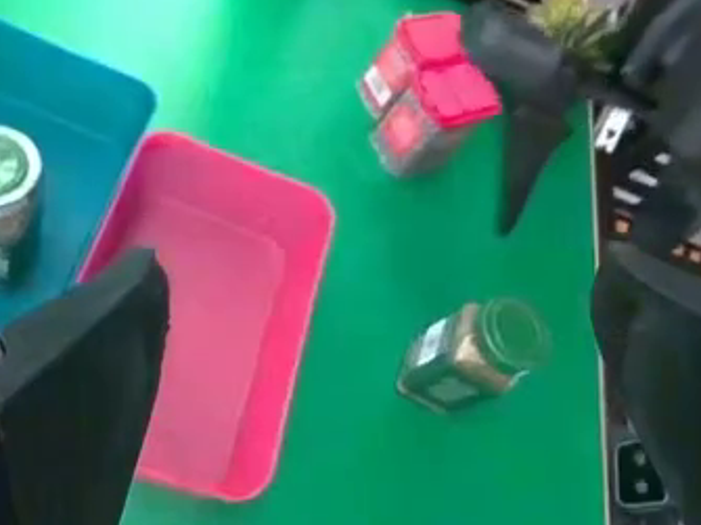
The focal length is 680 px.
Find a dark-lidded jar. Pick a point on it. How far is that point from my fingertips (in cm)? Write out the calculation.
Where the fingertips would meet: at (378, 283), depth ~ 11.0 cm
Dark-lidded jar: at (484, 346), depth ~ 37.6 cm
Ahead = object depth - fingertip depth = 37.6 - 11.0 = 26.6 cm
Right of the fingertips ~ 8.4 cm
Down from the fingertips ~ 8.2 cm
Distance = sqrt(ahead**2 + right**2 + down**2) = sqrt(26.6**2 + 8.4**2 + 8.2**2) = 29.1 cm
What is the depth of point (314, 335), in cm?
45.3
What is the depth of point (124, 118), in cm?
44.6
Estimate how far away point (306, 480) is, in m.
0.404
